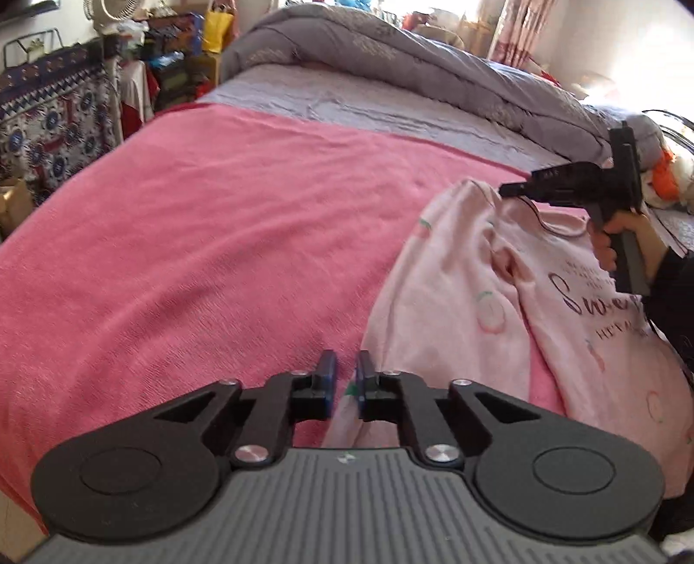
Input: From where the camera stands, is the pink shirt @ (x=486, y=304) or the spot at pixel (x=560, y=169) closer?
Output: The pink shirt @ (x=486, y=304)
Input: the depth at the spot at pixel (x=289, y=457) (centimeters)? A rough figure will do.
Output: 6 centimeters
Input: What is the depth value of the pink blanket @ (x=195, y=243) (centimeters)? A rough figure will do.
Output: 21 centimeters
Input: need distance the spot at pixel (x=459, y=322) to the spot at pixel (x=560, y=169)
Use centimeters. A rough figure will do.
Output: 23 centimeters
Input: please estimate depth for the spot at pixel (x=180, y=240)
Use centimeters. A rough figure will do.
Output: 21 centimeters
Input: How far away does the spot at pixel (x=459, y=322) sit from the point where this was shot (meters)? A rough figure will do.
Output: 0.20 meters
